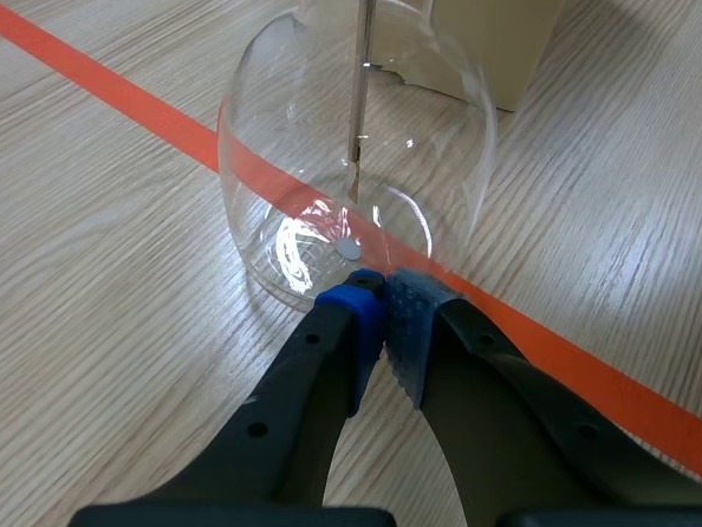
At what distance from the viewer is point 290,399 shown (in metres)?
0.073

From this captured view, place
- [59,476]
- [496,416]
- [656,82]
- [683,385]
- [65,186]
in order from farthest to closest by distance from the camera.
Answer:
[656,82] > [65,186] > [683,385] > [59,476] > [496,416]

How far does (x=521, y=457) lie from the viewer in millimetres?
72

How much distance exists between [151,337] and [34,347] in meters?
0.044

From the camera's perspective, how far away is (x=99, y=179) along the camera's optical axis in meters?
0.222

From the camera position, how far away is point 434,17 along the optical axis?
238 millimetres

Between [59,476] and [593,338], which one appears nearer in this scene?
[59,476]

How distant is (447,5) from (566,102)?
90 mm

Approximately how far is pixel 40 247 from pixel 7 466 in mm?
91

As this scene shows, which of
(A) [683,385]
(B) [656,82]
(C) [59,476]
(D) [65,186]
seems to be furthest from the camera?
(B) [656,82]

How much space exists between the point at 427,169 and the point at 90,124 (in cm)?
17.7

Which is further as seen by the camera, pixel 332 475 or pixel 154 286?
pixel 154 286

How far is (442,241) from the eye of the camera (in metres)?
0.207

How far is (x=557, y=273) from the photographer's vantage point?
0.656ft

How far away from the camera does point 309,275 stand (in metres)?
0.191

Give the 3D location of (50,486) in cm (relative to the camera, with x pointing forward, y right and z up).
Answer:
(14.9, -9.9, -7.3)

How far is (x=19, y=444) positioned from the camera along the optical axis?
156 millimetres

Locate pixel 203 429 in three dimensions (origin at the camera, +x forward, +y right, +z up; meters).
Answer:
(0.160, -0.051, -0.058)

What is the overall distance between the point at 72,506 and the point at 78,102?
20.6 cm

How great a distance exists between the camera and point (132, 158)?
229mm

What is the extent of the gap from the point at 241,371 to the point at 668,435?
0.155 m

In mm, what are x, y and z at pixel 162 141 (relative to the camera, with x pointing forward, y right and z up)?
(237, -96, 62)

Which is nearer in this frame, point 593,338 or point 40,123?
point 593,338
